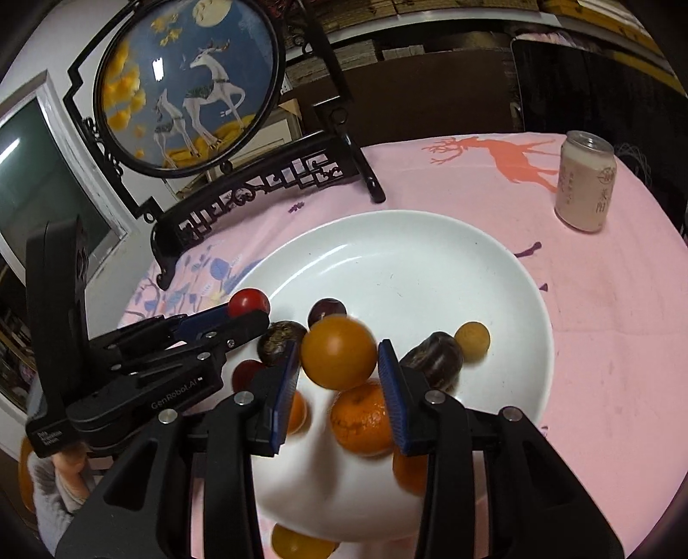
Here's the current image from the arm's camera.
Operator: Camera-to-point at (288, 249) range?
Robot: 26 cm
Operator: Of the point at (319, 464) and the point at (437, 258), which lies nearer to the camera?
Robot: The point at (319, 464)
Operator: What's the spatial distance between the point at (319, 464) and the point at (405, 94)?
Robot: 104 cm
